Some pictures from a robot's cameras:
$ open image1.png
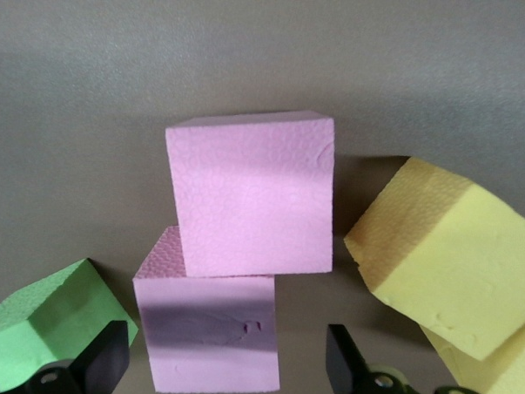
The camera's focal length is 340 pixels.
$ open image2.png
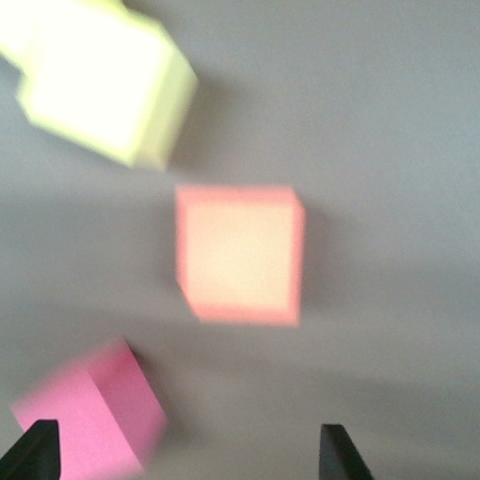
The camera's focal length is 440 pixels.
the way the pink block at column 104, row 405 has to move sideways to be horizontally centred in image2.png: right.
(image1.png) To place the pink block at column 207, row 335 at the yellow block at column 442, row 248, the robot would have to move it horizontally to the right in the image.
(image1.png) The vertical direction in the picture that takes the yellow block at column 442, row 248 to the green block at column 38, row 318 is down.
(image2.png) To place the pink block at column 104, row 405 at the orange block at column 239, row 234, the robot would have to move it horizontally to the right in the image.
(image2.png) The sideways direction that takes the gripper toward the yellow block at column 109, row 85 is left.
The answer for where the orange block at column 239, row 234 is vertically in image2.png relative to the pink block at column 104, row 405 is up.
